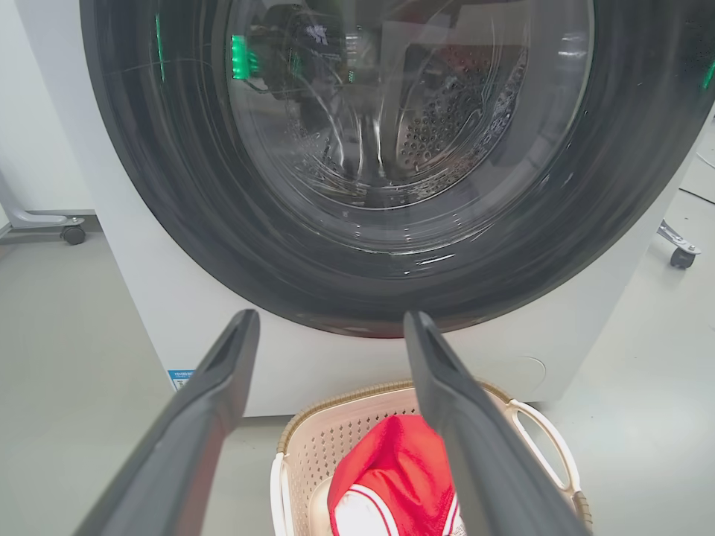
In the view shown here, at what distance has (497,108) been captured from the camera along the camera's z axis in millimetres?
343

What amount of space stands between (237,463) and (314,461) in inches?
5.86

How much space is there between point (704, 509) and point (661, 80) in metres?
0.538

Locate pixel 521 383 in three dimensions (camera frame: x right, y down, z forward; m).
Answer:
(0.231, 0.165, 0.519)

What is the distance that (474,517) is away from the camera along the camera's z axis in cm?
6.0

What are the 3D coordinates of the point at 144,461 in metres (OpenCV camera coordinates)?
(-0.036, 0.033, 0.058)

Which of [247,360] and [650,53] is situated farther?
[650,53]

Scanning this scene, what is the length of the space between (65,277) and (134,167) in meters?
0.767

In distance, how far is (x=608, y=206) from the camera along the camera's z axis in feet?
1.071

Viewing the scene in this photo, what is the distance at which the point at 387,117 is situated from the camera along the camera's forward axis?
343mm

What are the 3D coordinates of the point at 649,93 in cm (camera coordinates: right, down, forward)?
(22.0, -13.2, 28.5)

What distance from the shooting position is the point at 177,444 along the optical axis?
0.201 feet

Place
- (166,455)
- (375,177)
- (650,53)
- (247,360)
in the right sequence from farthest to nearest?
(375,177) > (650,53) > (247,360) > (166,455)

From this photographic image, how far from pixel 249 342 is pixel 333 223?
29.3cm

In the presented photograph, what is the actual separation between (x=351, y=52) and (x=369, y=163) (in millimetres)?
96

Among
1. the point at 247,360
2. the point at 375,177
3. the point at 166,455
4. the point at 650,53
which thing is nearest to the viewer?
the point at 166,455

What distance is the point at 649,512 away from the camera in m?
0.453

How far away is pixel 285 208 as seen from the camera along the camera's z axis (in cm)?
35.3

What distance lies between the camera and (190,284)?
0.378 meters

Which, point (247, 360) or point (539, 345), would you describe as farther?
point (539, 345)

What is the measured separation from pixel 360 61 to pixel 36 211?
1105 mm

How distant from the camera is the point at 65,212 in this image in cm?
97.3

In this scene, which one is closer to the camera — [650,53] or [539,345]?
[650,53]
